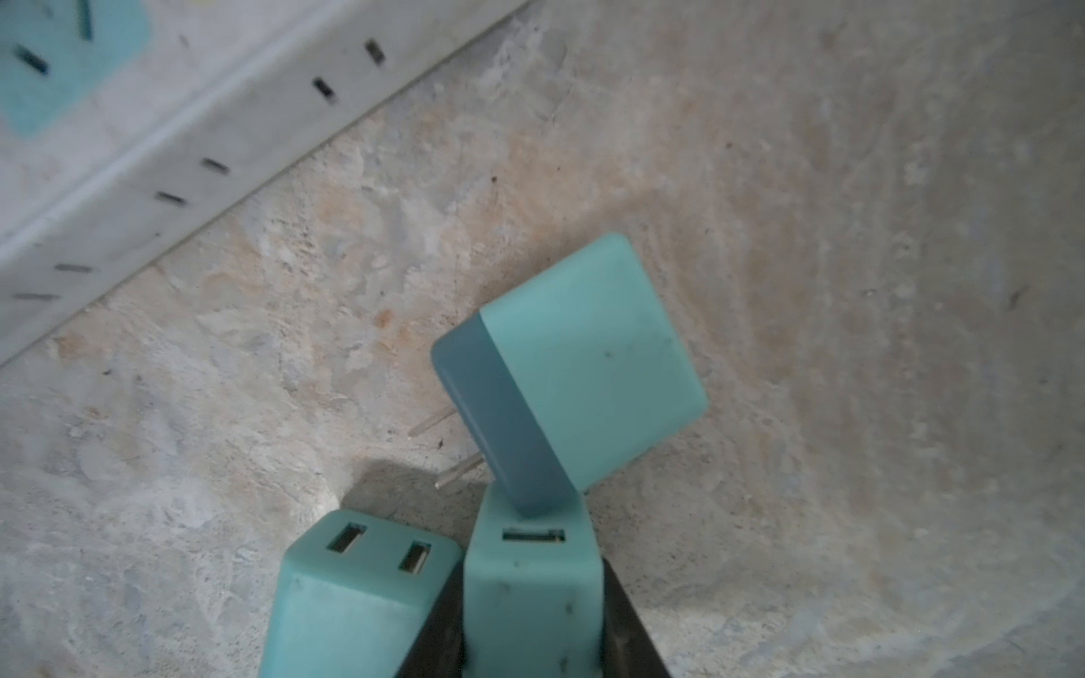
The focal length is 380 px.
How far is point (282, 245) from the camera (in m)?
0.106
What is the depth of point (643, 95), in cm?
9.7
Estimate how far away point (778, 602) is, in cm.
11.1
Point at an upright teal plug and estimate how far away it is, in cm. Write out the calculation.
Position in the image: (532, 587)
Edges: (464, 581), (603, 582)
Size in the image = sqrt((603 - 464)**2 + (582 - 581)**2) = 139 px
Physical size ~ 2.5 cm
Depth = focal length * physical size / size in the image = 380 * 2.5 / 139 = 6.8 cm
